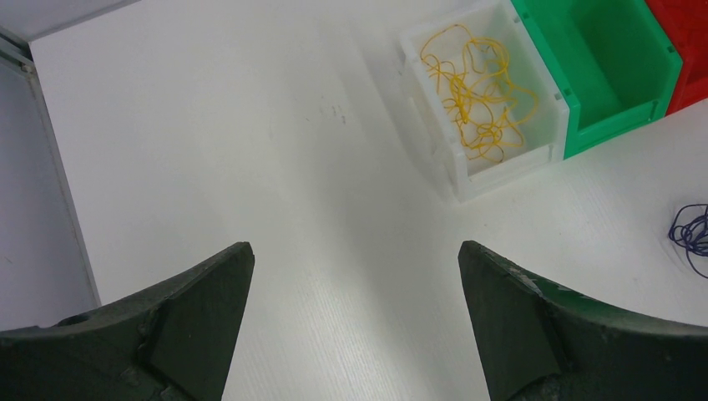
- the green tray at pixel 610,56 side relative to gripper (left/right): right
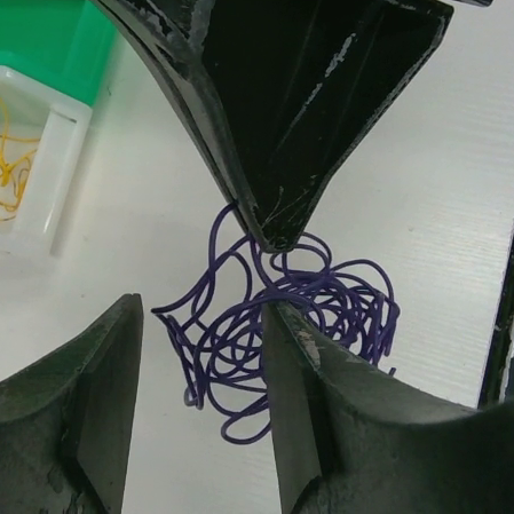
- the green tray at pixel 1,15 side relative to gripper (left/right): left
